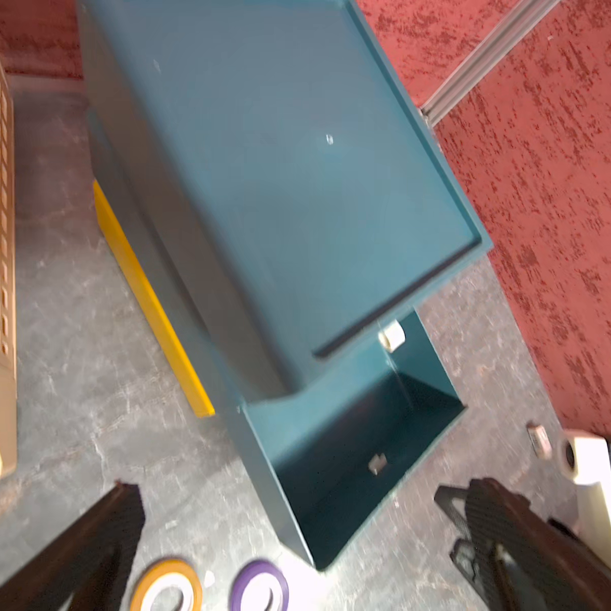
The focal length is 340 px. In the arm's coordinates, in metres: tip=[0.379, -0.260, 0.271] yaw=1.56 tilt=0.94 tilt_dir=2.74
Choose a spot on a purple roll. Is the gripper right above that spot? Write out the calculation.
Purple roll: at (259, 574)
Spot straight below the gripper: (172, 462)
Error right in the picture ≈ 0.087 m
Error up in the picture ≈ -0.089 m
Picture right, in the arm's axes = (cos(yaw), sin(yaw)) = (cos(1.56), sin(1.56)) = (0.011, 1.000)
Picture up, in the arm's axes = (-sin(yaw), cos(yaw)) = (-1.000, 0.011)
Move = error right × picture right + error up × picture up = 0.087 × (0.011, 1.000) + (-0.089) × (-1.000, 0.011) = (0.090, 0.086) m
Goal = tip + move = (0.379, -0.260) + (0.090, 0.086) = (0.469, -0.174) m
Distance to move = √(0.090² + 0.086²) = 0.124 m
Lined up (within 0.02 m)? 0.124 ≥ 0.02, so no
